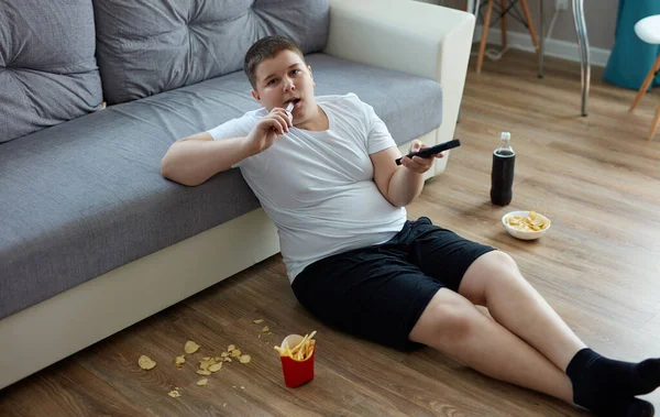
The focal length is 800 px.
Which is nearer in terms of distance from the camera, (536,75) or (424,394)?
(424,394)

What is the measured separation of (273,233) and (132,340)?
1.65ft

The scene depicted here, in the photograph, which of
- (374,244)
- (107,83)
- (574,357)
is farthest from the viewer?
(107,83)

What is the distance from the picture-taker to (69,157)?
2057 millimetres

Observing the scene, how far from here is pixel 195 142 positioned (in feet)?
6.53

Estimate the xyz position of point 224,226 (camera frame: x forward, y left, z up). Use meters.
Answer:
(2.15, 0.28, -0.05)

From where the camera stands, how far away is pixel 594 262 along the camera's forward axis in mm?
2320

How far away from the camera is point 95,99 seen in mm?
2408

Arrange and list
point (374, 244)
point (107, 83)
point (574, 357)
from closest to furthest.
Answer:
point (574, 357)
point (374, 244)
point (107, 83)

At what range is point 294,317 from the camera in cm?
210

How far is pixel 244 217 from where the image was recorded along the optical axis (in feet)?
7.18

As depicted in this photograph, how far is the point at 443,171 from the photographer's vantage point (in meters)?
2.93

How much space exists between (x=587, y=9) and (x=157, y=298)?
2908mm

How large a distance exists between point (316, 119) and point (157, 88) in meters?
0.72

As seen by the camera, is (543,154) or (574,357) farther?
(543,154)

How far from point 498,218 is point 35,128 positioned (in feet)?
4.73

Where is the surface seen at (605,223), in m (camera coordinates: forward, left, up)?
(2.54, -0.87, -0.05)

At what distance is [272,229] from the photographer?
229 centimetres

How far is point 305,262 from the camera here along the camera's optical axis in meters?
2.01

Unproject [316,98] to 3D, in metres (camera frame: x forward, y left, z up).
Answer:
(2.12, 0.04, 0.29)

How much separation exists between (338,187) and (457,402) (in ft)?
1.96

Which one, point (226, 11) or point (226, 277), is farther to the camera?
point (226, 11)

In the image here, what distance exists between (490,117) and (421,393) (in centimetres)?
189
